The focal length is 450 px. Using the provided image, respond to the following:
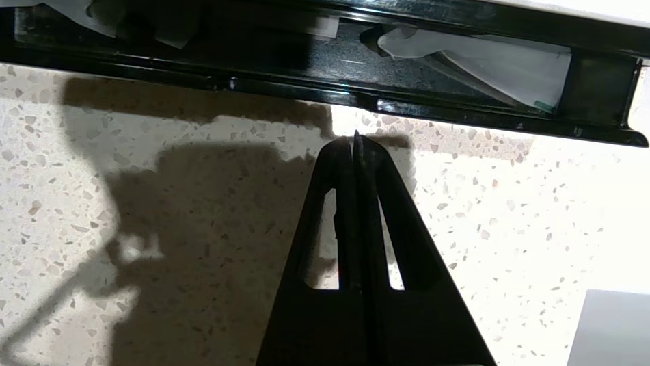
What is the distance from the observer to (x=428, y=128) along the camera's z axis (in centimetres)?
18.7

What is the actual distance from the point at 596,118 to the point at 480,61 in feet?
0.14

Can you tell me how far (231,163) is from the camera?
0.18 meters

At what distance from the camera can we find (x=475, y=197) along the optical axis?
196mm

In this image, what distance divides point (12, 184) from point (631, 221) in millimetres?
270

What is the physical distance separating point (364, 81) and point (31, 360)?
0.18 metres

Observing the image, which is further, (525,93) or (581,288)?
(581,288)

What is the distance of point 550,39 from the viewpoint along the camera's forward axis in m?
0.12

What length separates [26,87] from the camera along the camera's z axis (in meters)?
0.17

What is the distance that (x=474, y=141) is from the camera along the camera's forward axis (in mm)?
190

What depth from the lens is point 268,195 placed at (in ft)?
0.61

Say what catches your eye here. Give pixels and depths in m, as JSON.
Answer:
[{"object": "toiletries", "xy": [478, 63], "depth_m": 0.136}, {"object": "drawer", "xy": [260, 84], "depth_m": 0.133}]

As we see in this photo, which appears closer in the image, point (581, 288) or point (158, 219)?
point (158, 219)

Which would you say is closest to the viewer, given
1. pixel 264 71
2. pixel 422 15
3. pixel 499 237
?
pixel 422 15

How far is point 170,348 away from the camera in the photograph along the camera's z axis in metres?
0.20

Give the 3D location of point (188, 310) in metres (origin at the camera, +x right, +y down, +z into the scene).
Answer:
(-0.060, 0.056, 0.192)

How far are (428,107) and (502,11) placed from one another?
3.7 cm

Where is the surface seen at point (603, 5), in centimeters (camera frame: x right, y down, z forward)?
(7.3, -4.6, 11.5)
